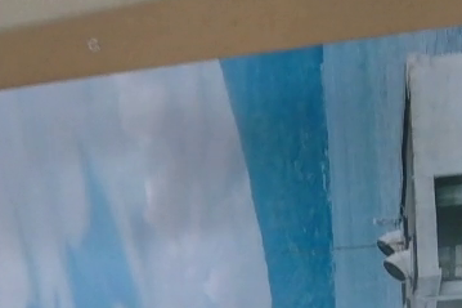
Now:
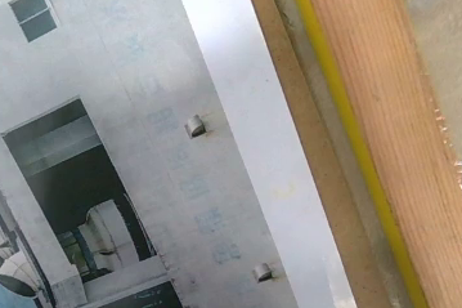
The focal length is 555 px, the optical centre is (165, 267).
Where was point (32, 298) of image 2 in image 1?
[401, 282]
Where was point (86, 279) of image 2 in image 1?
[444, 279]
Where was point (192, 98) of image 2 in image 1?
out of view
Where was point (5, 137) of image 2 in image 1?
[435, 178]
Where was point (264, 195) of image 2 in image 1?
out of view
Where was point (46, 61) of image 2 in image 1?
out of view
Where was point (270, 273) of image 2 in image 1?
out of view
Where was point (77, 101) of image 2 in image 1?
out of view
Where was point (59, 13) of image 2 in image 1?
out of view
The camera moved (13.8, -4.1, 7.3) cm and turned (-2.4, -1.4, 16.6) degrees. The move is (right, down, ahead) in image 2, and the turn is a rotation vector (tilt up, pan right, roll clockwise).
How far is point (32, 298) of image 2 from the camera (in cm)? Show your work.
Same point in image 1: (401, 282)
Lens distortion: small
Corrected for the turn = (401, 282) rotated by (2.4, 1.4, -16.6) degrees = (409, 188)
Shift in x = 409 − 32 = 377 px
Pixels from centre = 409 − 165 = 244 px
Depth = (focal length × move right − pixels from centre × move ahead) ÷ shift = (555 × 13.8 − 244 × 7.3) ÷ 377 = (7659 − 1781.2) ÷ 377 = 5877.8 ÷ 377 = 15.6 cm
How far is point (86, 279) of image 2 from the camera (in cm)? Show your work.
Same point in image 1: (444, 279)
Lens distortion: small
Corrected for the turn = (444, 279) rotated by (2.4, 1.4, -16.6) degrees = (450, 173)
Shift in x = 450 − 86 = 364 px
Pixels from centre = 450 − 165 = 285 px
Depth = (focal length × move right − pixels from centre × move ahead) ÷ shift = (555 × 13.8 − 285 × 7.3) ÷ 364 = (7659 − 2080.5) ÷ 364 = 5578.5 ÷ 364 = 15.3 cm
